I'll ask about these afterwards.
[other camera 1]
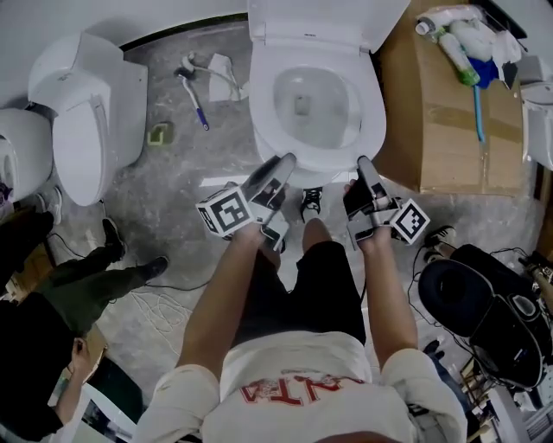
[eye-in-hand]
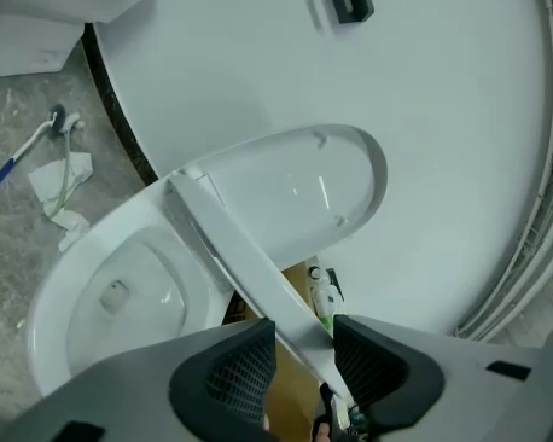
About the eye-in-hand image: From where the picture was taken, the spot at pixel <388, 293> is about 116 centimetres away.
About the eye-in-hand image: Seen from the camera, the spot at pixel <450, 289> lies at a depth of 119 centimetres.
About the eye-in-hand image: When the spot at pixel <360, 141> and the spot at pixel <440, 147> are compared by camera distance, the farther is the spot at pixel <440, 147>.
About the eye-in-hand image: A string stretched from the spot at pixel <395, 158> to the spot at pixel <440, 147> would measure 25 centimetres.
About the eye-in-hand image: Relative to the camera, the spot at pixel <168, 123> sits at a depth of 67 centimetres.
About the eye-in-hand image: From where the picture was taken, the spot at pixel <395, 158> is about 68 centimetres away.
